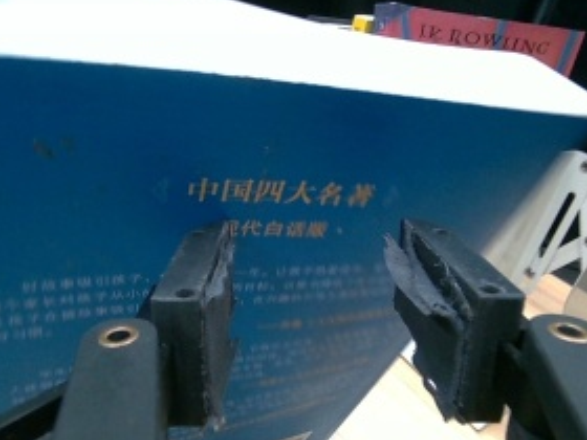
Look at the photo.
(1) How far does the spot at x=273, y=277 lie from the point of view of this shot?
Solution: About 14.5 centimetres.
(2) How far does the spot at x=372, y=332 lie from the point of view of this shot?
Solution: About 19.5 centimetres.
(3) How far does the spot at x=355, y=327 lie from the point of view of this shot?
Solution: About 18.7 centimetres.
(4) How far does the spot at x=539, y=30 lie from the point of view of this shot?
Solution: About 34.5 centimetres.
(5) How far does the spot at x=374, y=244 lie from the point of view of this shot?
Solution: About 15.1 centimetres.
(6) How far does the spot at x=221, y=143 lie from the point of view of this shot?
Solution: About 10.6 centimetres.
